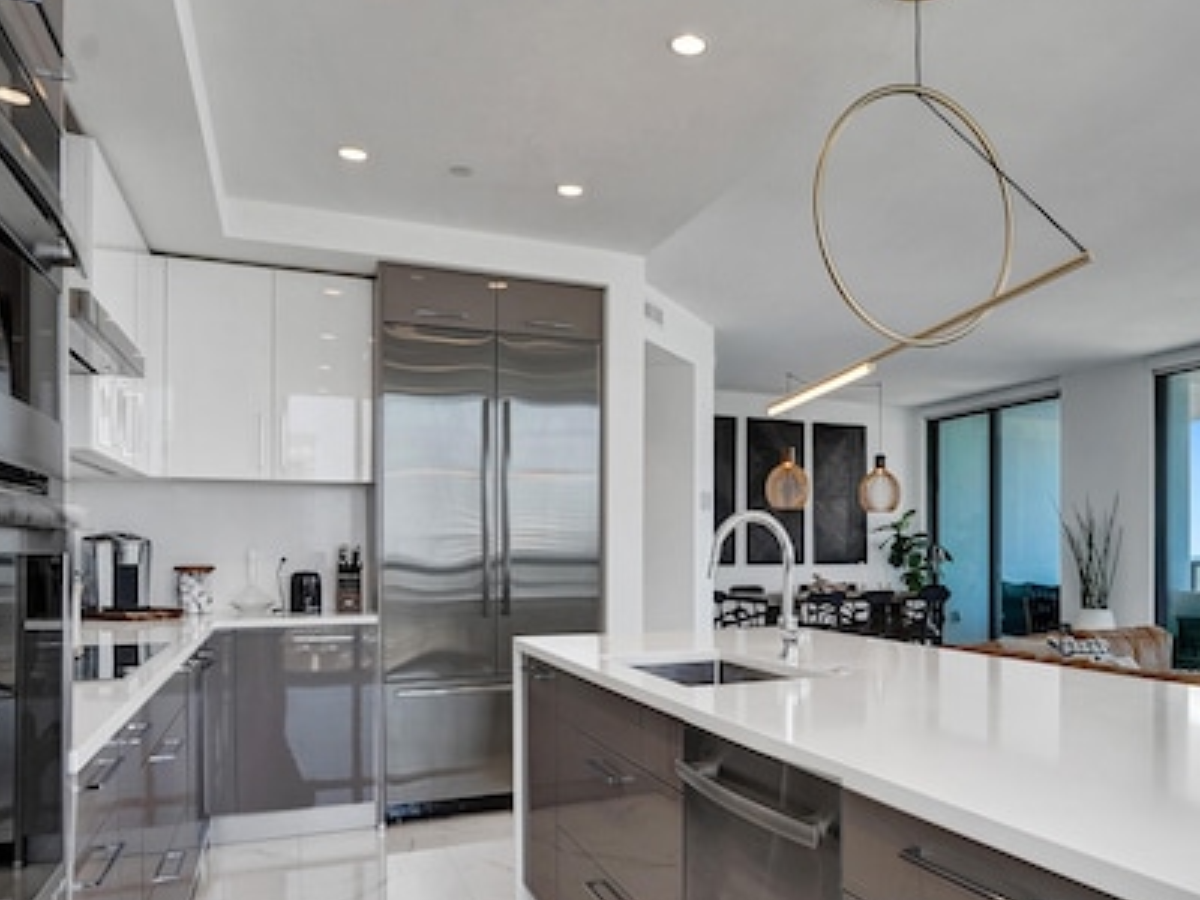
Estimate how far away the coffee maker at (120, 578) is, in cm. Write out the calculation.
Opposite edges: (115, 531), (115, 613)
Real size: about 33.7 cm
Apparent size = 613 - 531 = 82 px
Focal length: about 980 px
Distance from the camera = focal length * real size / apparent size = 980 * 33.7 / 82 = 402.8 cm
